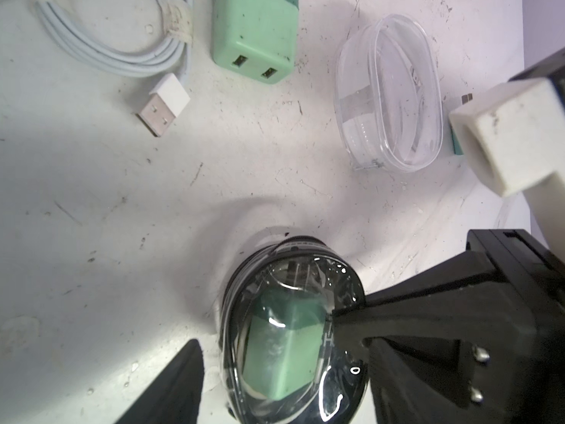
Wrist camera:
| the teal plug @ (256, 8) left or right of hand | left |
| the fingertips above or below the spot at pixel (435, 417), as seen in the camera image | above |
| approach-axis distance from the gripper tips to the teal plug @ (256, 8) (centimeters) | 9.2 |
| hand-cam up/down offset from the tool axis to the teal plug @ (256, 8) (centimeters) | up 11.3 |
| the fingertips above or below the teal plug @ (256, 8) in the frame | below |
